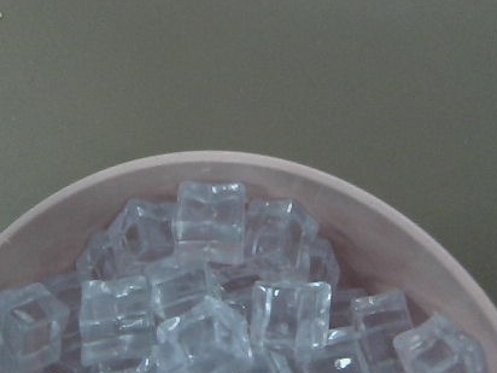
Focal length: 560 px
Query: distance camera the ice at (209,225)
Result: 19.6 centimeters
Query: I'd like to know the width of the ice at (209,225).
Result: 2.5 centimeters
